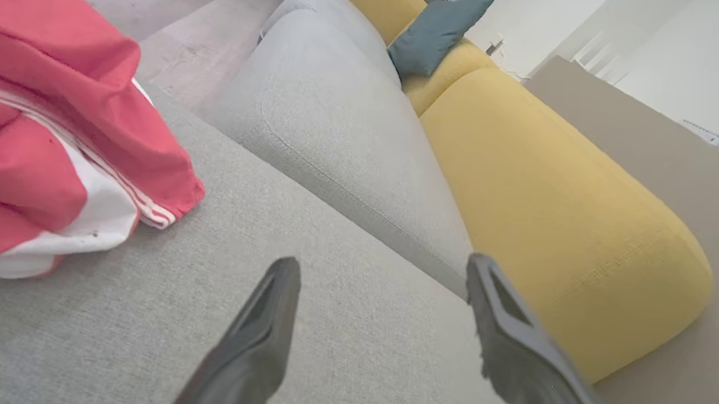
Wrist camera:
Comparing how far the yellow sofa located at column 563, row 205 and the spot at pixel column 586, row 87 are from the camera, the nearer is the yellow sofa located at column 563, row 205.
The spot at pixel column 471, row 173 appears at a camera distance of one hundred seventeen centimetres.
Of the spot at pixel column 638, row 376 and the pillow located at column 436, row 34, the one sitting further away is the pillow located at column 436, row 34.
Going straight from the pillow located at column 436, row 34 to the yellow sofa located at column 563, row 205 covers one hundred twenty-five centimetres.
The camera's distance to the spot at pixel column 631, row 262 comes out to seventy-one centimetres.
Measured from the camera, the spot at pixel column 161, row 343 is twenty-two centimetres away.
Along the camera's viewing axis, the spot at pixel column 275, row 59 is eighty-eight centimetres out.
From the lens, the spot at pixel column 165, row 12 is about one hundred fifty-three centimetres away.
